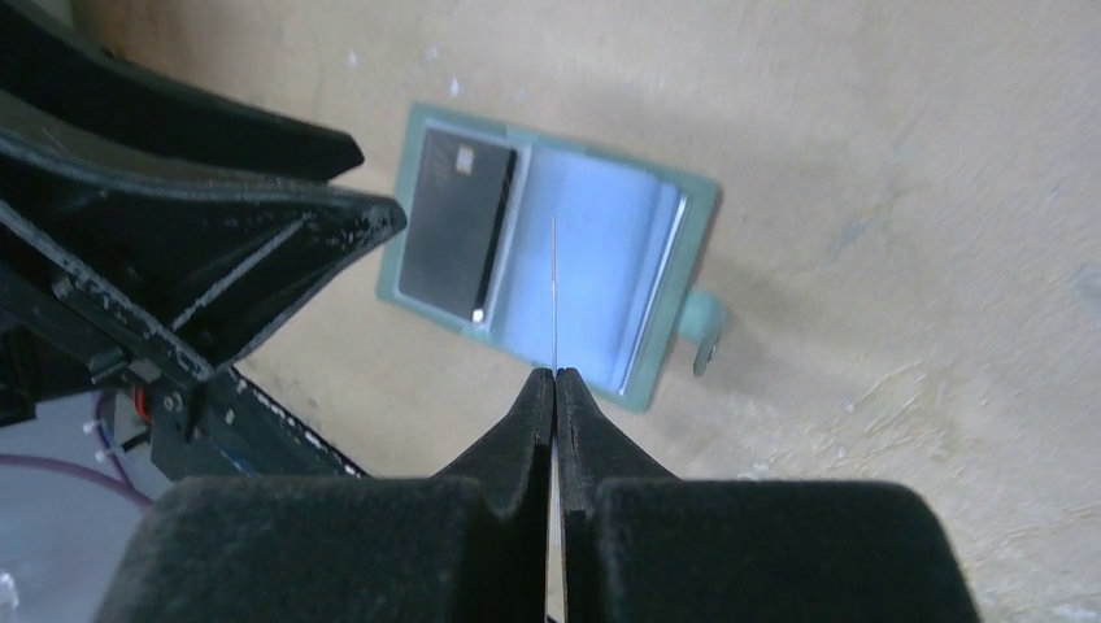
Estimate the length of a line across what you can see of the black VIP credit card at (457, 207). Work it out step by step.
Physical size ≈ 8.4 cm
Endpoints: (437, 306), (472, 139)
Apparent size = √((472 − 437)² + (306 − 139)²) = 171 px
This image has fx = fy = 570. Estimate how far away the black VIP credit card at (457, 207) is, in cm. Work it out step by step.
Distance = focal length × physical size ÷ apparent size = 570 × 8.4 ÷ 171 = 28.0 cm
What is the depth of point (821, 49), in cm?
19.6
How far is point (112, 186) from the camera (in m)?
0.132
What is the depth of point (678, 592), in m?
0.030
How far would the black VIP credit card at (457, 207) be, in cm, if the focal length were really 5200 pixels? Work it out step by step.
Distance = focal length × physical size ÷ apparent size = 5200 × 8.4 ÷ 171 = 255.4 cm
